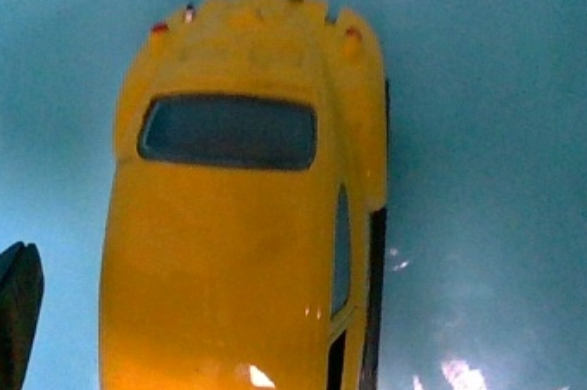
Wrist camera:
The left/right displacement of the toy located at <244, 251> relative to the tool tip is 0.9cm to the left.
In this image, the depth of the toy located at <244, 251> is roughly 9.2cm.
